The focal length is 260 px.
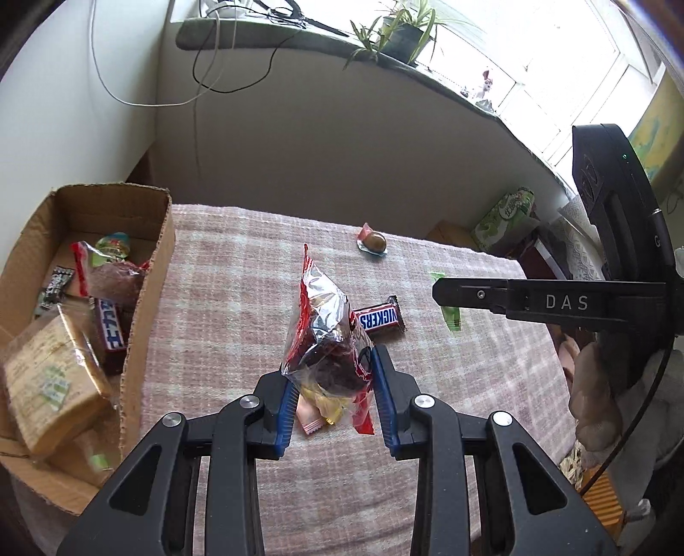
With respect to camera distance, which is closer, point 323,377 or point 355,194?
point 323,377

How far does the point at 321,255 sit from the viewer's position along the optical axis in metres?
0.289

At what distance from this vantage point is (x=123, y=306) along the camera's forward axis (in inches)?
5.82

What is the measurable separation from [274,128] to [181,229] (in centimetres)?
42.3

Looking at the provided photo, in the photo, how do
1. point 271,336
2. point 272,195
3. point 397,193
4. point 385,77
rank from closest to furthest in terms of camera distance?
point 271,336
point 385,77
point 272,195
point 397,193

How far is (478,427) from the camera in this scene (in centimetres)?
6.4

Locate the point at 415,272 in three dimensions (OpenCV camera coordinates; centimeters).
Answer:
(10.3, -1.5, 33.2)

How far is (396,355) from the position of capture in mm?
256

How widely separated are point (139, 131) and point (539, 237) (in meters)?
1.387

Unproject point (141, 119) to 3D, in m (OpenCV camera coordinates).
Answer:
(-0.423, -0.357, 0.365)

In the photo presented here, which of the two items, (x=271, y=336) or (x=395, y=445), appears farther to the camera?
(x=271, y=336)

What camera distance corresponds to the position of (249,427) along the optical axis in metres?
0.067

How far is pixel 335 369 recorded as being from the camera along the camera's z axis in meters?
0.094

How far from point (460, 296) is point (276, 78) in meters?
0.568

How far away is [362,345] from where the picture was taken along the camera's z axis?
0.104m

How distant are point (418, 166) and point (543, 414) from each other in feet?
2.244

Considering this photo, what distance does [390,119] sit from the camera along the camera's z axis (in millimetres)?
550

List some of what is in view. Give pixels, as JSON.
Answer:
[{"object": "clear red-trimmed snack bag", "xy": [329, 338]}]
